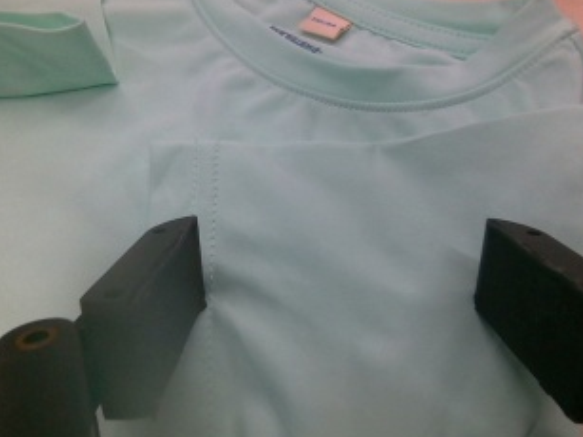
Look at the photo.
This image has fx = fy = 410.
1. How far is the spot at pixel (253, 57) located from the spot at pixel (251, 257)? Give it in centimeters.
7.7 centimeters.
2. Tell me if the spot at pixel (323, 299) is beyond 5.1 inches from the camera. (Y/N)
N.
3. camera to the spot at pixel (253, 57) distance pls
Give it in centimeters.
13.9 centimeters.
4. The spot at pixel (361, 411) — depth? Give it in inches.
3.2 inches.
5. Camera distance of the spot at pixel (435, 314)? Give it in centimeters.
8.8 centimeters.
